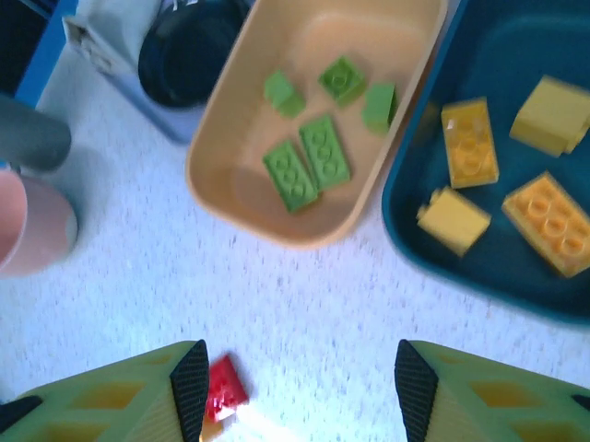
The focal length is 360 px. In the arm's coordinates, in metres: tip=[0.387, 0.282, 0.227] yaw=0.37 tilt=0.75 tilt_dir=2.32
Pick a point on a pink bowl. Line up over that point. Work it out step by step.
Pink bowl: at (28, 226)
Going straight down, the gripper lands at: (388, 323)
Offset right in the picture ≈ -0.338 m
Offset up in the picture ≈ 0.093 m
Picture right, in the arm's axes = (cos(yaw), sin(yaw)) = (cos(0.37), sin(0.37)) = (0.932, 0.362)
Picture up, in the arm's axes = (-sin(yaw), cos(yaw)) = (-0.362, 0.932)
Move = offset right · picture right + offset up · picture up = -0.338 · (0.932, 0.362) + 0.093 · (-0.362, 0.932) = (-0.349, -0.036) m
New position = tip + move = (0.387, 0.282) + (-0.349, -0.036) = (0.038, 0.246) m
Length of the move = √((-0.349)² + (-0.036)²) = 0.351 m
Lined up before moving (within 0.02 m)? 0.351 ≥ 0.02, so no
